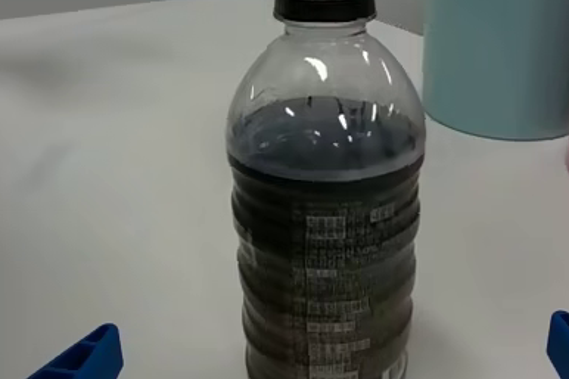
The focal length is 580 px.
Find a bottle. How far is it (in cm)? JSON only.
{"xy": [326, 148], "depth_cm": 17.3}
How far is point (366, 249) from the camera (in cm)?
18.8
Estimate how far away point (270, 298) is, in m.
0.201
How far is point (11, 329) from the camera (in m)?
0.282
